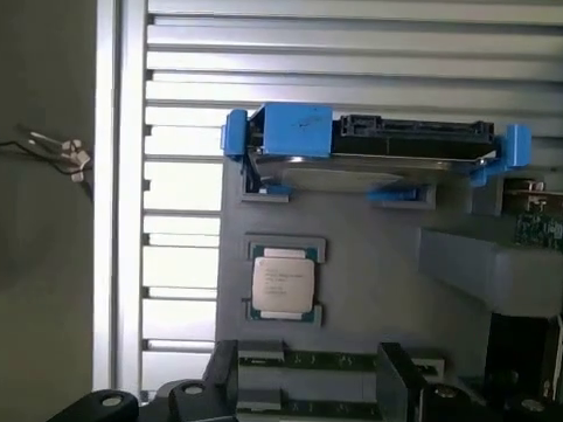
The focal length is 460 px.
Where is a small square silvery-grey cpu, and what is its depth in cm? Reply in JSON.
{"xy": [282, 281], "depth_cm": 31.8}
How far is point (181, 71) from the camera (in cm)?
33.5
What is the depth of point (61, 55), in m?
1.121
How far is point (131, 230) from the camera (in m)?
0.340
